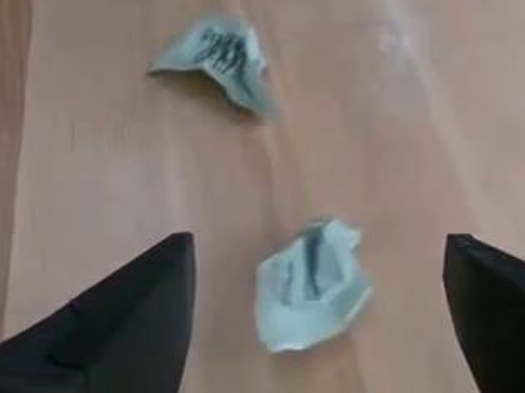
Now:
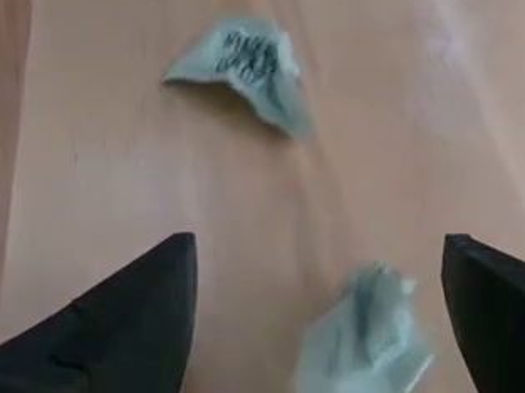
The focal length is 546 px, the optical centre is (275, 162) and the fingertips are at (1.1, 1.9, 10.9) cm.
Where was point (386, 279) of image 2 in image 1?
[334, 227]
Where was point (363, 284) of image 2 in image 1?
[313, 229]
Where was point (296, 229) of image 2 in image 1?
[261, 193]
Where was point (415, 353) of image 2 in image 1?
[357, 287]
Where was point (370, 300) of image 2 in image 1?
[318, 241]
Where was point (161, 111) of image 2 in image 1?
[148, 98]
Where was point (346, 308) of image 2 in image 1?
[298, 248]
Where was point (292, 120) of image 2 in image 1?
[259, 103]
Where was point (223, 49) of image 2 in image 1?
[200, 44]
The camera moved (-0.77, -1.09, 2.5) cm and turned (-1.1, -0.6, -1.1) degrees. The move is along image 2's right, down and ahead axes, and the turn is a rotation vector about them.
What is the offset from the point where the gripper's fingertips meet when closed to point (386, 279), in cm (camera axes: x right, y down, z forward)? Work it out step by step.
In image 1: (334, 227)
Lens distortion: small
Without the rotation = (334, 227) rotated by (1.1, 0.6, 1.1) degrees = (339, 218)
Disparity in y = 218 - 279 = -61 px
Pixels from centre = 218 - 162 = 56 px
Depth = (focal length * move down - pixels from centre * move ahead) / disparity = (546 * (-1.09) - 56 * 2.5) / (-61) = (-595.14 - 140) / (-61) = -735.14 / (-61) = 12.1 cm
Right of the camera = (x - centre x) * depth / focal length = (386 - 275) * 12.1 / 546 = 2.5 cm
Down from the camera = (y - centre y) * depth / focal length = (279 - 162) * 12.1 / 546 = 2.6 cm
Offset = (right, down, depth) - fingertips = (2.5, 2.6, 12.1) - (1.1, 1.9, 10.9) = (1.4, 0.7, 1.2) cm
Is that point where the fingertips would close? maybe
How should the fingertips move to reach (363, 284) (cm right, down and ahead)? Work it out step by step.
In image 1: (313, 229)
Lens distortion: small
Without the rotation = (313, 229) rotated by (1.1, 0.6, 1.1) degrees = (317, 219)
Disparity in y = 219 - 284 = -65 px
Pixels from centre = 219 - 162 = 57 px
Depth = (focal length * move down - pixels from centre * move ahead) / disparity = (546 * (-1.09) - 57 * 2.5) / (-65) = (-595.14 - 142.5) / (-65) = -737.64 / (-65) = 11.3 cm
Right of the camera = (x - centre x) * depth / focal length = (363 - 275) * 11.3 / 546 = 1.8 cm
Down from the camera = (y - centre y) * depth / focal length = (284 - 162) * 11.3 / 546 = 2.5 cm
Offset = (right, down, depth) - fingertips = (1.8, 2.5, 11.3) - (1.1, 1.9, 10.9) = (0.7, 0.6, 0.4) cm
Is that point where the fingertips would close? yes
